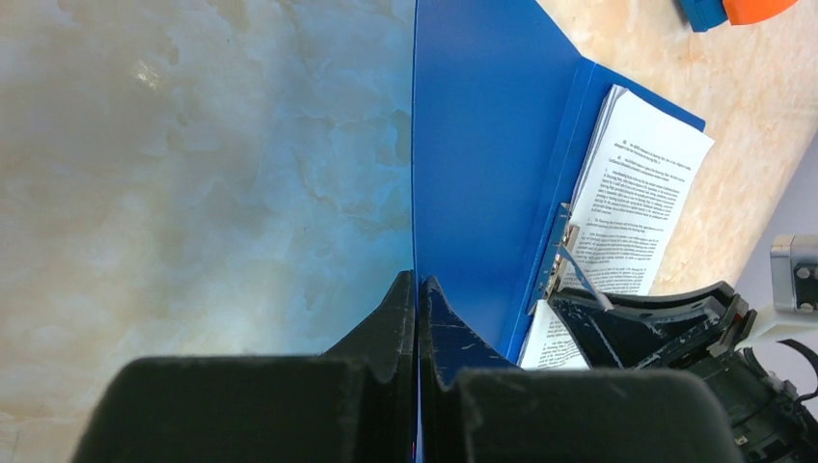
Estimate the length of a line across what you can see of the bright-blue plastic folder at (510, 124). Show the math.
Physical size ≈ 17.6 cm
Opposite edges: (414, 245), (573, 47)
Apparent size = sqrt((573 - 414)^2 + (245 - 47)^2) = 254 px
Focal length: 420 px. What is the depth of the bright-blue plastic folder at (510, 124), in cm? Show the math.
Distance = focal length * physical size / apparent size = 420 * 17.6 / 254 = 29.1 cm
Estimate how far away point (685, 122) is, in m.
0.41
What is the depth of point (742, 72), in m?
0.46
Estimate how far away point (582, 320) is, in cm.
33.3
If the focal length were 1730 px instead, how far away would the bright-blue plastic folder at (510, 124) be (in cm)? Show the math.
Distance = focal length * physical size / apparent size = 1730 * 17.6 / 254 = 119.9 cm
